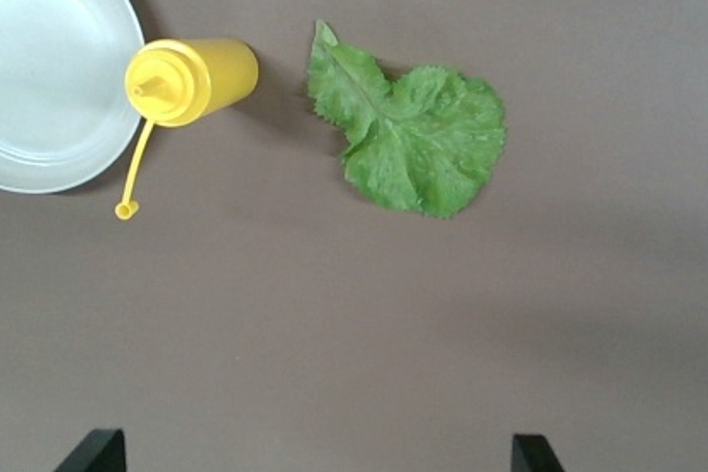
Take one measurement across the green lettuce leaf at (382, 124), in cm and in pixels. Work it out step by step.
Actual size ≈ 14.2 cm
Endpoints: (313, 99), (492, 164)
Apparent size = √((492 − 313)² + (164 − 99)²) = 190 px
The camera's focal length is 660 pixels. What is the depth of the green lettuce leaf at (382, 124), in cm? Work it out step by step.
Depth = focal length × actual size ÷ apparent size = 660 × 14.2 ÷ 190 = 49.3 cm
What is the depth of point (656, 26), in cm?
46.5
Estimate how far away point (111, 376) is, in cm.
56.9
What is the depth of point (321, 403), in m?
0.56
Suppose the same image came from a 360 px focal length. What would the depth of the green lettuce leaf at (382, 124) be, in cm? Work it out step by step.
Depth = focal length × actual size ÷ apparent size = 360 × 14.2 ÷ 190 = 26.9 cm
